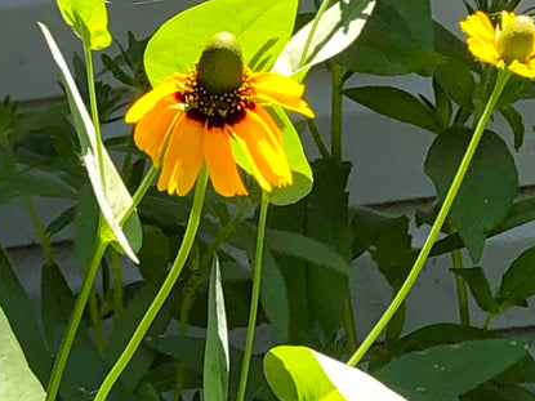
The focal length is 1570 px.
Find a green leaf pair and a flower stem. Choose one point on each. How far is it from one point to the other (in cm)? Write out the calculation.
Green leaf pair: pixel (340, 399), depth ≈ 41.7 cm
Flower stem: pixel (438, 219), depth ≈ 39.5 cm
Gap across the image ≈ 5.4 cm
Depth gap = 41.7 - 39.5 = 2.2 cm
Straight-line distance = √(gap across the image² + depth gap²) = √(5.4² + 2.2²) = 5.8 cm
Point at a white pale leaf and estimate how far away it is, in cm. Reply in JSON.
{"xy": [88, 155], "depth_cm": 39.8}
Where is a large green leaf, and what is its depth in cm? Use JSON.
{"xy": [221, 397], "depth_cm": 41.7}
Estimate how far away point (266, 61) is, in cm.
42.6
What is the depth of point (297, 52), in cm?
43.2
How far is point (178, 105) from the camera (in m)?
0.387
